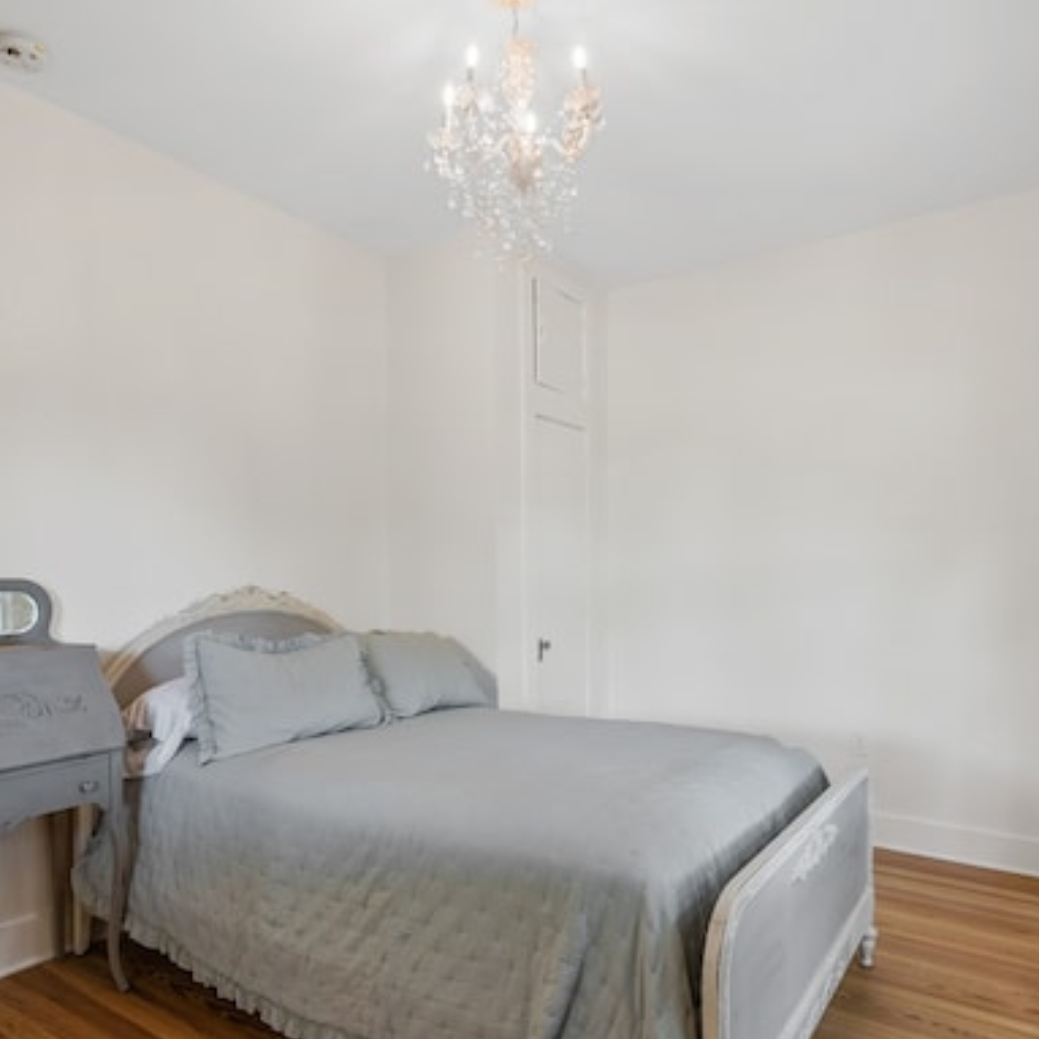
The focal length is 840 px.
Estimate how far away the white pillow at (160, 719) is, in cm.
248.0
